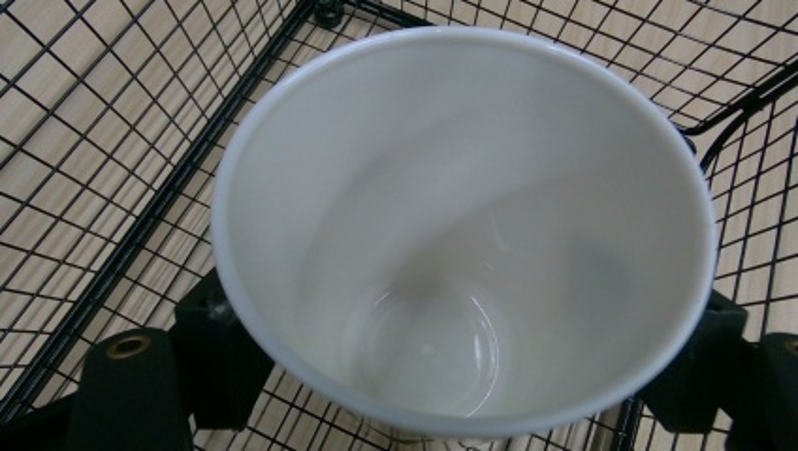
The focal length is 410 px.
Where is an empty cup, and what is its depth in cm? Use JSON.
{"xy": [460, 233], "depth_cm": 10.0}
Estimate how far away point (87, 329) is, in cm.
15.8
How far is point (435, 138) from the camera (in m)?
0.08
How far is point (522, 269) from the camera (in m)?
0.09
